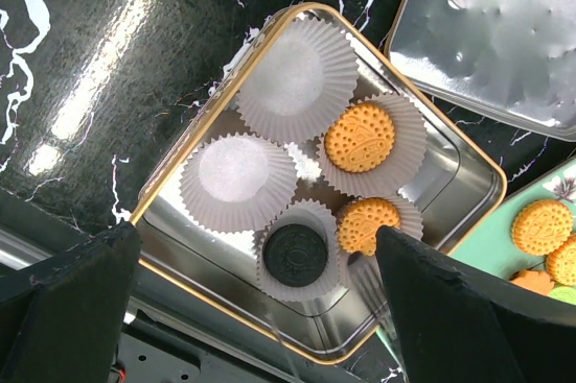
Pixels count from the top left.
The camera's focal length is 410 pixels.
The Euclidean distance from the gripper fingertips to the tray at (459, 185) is 21.1 cm.
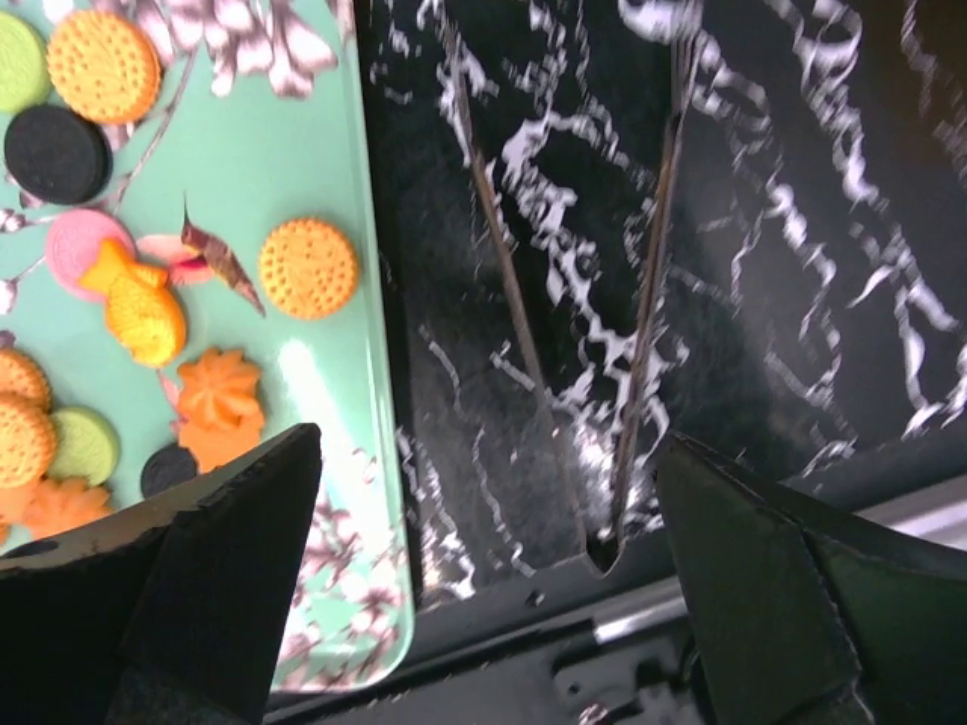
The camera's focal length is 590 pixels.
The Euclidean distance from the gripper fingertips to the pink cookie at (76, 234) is 26.0 cm.
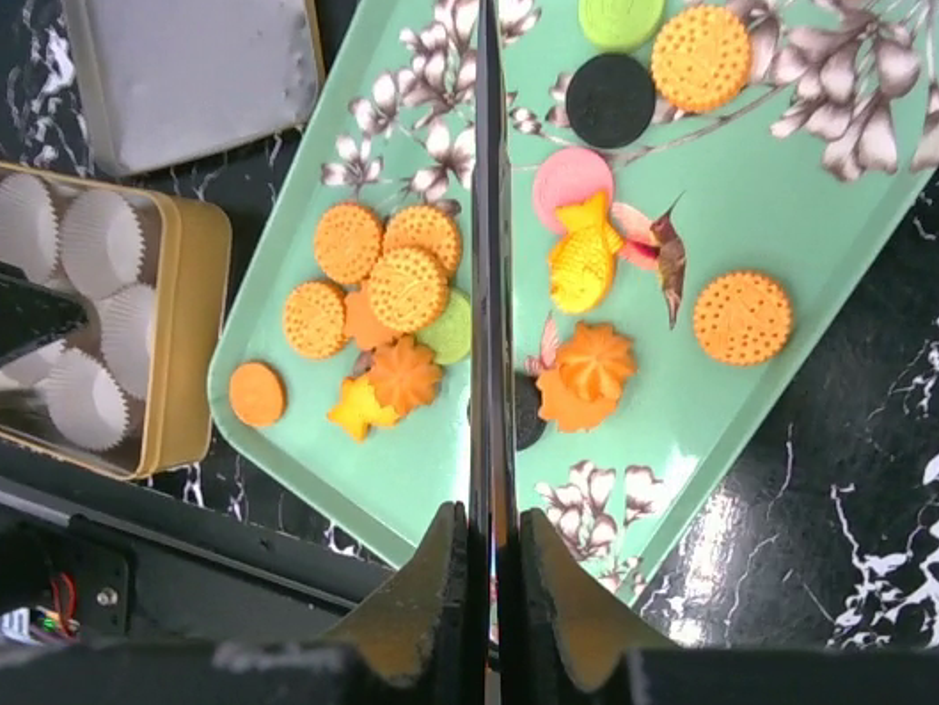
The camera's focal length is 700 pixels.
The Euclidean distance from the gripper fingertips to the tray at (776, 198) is 27.3 cm.
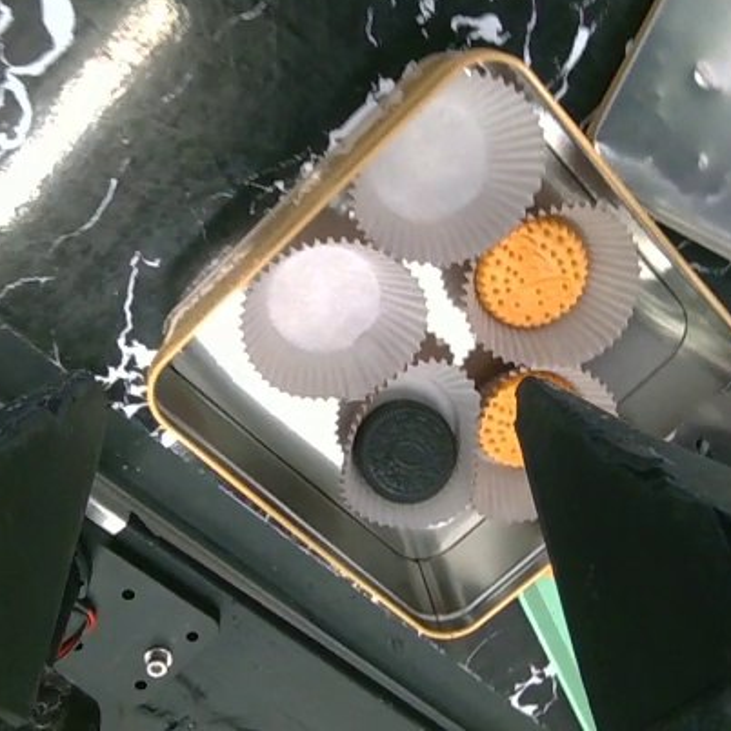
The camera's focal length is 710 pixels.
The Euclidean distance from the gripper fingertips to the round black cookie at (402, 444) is 17.5 cm.
